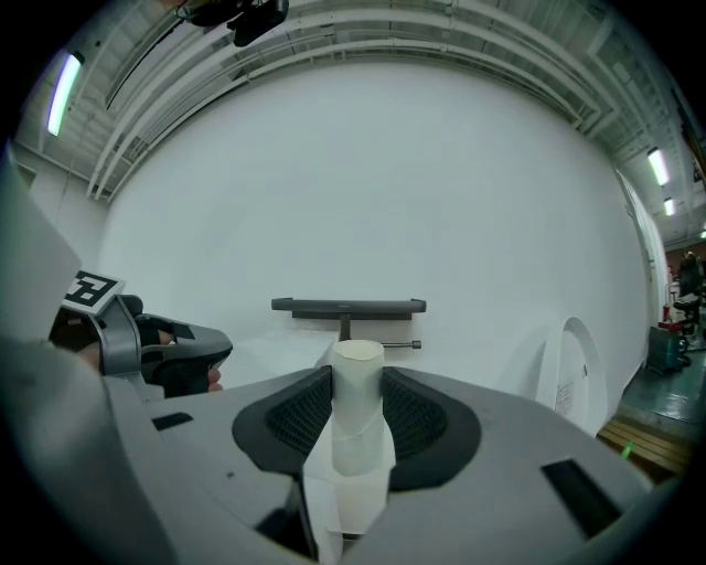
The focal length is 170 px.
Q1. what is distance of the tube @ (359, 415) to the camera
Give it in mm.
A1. 99 mm

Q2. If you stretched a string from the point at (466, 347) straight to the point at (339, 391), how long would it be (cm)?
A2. 38.5 cm

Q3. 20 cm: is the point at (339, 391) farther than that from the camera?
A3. no

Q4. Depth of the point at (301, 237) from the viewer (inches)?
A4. 16.2 in

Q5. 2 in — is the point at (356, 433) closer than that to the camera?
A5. no

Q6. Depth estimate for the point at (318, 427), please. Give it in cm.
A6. 8.4 cm

